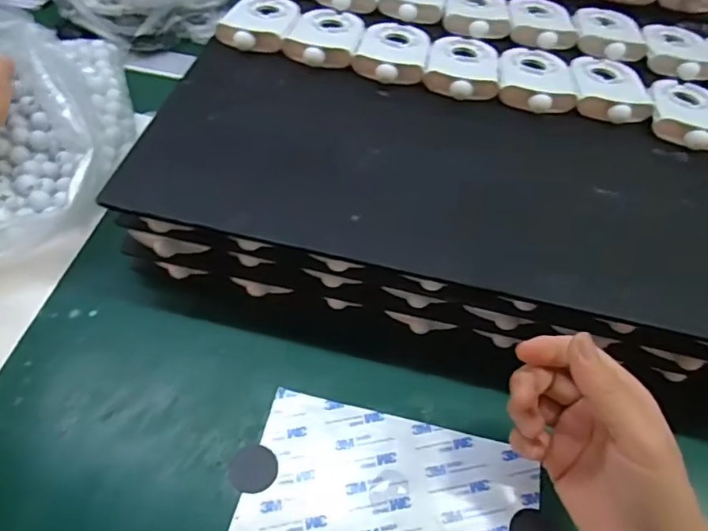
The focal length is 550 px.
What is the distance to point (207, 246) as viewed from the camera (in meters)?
0.396

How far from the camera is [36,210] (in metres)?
0.431

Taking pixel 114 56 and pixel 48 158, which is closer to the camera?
pixel 48 158

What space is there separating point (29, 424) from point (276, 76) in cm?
30.8

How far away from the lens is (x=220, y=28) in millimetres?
462

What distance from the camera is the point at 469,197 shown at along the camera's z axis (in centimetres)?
42.9

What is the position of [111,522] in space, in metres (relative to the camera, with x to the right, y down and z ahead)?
(-0.139, 0.147, 0.316)

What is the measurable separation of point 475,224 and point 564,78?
0.150 meters

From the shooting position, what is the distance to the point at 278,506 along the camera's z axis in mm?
323

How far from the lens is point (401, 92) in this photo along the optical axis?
1.457 feet

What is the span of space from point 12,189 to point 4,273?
7.5 centimetres

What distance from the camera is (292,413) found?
35.9 cm

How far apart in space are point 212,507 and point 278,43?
0.354 meters

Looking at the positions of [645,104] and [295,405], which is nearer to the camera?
[295,405]

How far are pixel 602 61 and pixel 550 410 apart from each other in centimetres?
32.5

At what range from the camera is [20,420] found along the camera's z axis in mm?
347

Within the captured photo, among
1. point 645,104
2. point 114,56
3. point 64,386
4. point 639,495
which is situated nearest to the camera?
point 639,495

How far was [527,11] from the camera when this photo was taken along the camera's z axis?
0.522 m

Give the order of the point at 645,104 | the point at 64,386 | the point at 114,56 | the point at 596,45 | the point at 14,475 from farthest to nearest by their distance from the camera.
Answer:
the point at 114,56
the point at 596,45
the point at 645,104
the point at 64,386
the point at 14,475

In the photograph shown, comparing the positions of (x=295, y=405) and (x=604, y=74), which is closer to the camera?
(x=295, y=405)

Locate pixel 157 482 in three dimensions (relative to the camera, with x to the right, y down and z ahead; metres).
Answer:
(-0.118, 0.130, 0.330)

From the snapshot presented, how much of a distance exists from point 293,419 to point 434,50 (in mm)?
324

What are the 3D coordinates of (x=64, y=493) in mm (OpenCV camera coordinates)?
(-170, 134, 324)
